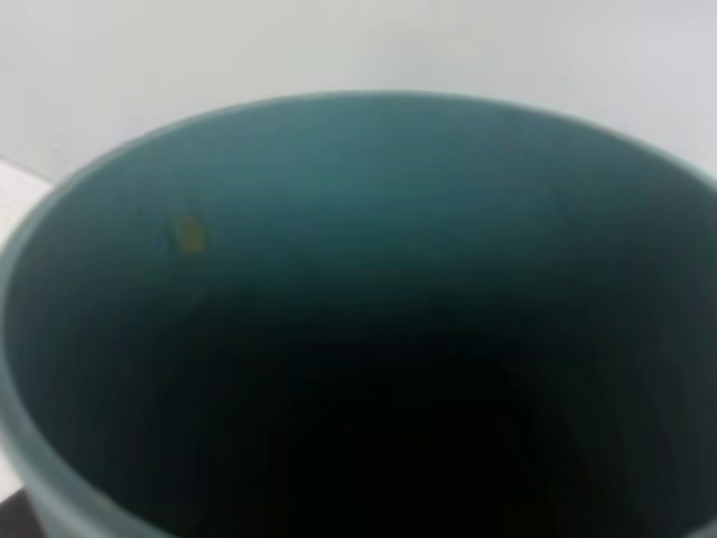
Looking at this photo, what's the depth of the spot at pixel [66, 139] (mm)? 492
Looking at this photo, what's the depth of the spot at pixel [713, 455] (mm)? 88
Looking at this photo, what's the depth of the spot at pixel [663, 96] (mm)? 321
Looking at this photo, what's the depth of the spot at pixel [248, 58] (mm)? 389
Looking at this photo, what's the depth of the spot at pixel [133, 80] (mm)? 430
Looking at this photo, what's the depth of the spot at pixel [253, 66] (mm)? 391
